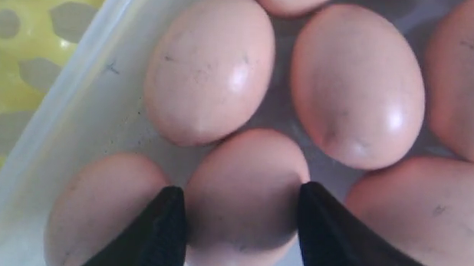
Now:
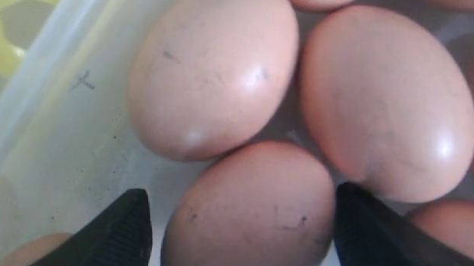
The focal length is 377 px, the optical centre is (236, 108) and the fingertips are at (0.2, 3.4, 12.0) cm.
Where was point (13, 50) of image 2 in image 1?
[59, 42]
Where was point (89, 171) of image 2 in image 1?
[118, 142]
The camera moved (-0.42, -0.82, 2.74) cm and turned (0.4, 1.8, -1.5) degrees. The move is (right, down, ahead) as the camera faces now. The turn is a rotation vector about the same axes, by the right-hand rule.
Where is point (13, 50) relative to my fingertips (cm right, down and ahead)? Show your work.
Match in image 1: (59, 42)
Lens distortion: small
Without the rotation = (59, 42) rotated by (-0.4, -1.8, 1.5) degrees = (46, 39)
Parallax in x = 46 - 13 = 33 px
Pixels from centre = 46 - 236 = -190 px
Depth = (focal length · move right - pixels from centre · move ahead) / parallax = (377 · (-0.42) - (-190) · 2.74) / 33 = (-158.34 - (-520.6)) / 33 = 362.26 / 33 = 11.0 cm
Right of the camera = (x - centre x) · depth / focal length = (13 - 236) · 11.0 / 377 = -6.5 cm
Down from the camera = (y - centre y) · depth / focal length = (50 - 108) · 11.0 / 377 = -1.7 cm
From the fingertips = (right, down, depth) - fingertips = (-6.5, -1.7, 11.0) - (0.2, 3.4, 12.0) = (-6.7, -5.1, -1.0) cm
Between the fingers? no
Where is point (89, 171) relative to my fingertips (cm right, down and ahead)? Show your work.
Match in image 1: (118, 142)
Lens distortion: small
Without the rotation = (118, 142) rotated by (-0.4, -1.8, 1.5) degrees = (104, 142)
Parallax in y = 142 - 171 = -29 px
Pixels from centre = 142 - 108 = 34 px
Depth = (focal length · move down - pixels from centre · move ahead) / parallax = (377 · (-0.82) - 34 · 2.74) / (-29) = (-309.14 - 93.16) / (-29) = -402.3 / (-29) = 13.9 cm
Right of the camera = (x - centre x) · depth / focal length = (89 - 236) · 13.9 / 377 = -5.4 cm
Down from the camera = (y - centre y) · depth / focal length = (171 - 108) · 13.9 / 377 = 2.3 cm
From the fingertips = (right, down, depth) - fingertips = (-5.4, 2.3, 13.9) - (0.2, 3.4, 12.0) = (-5.6, -1.1, 1.9) cm
Between the fingers? no
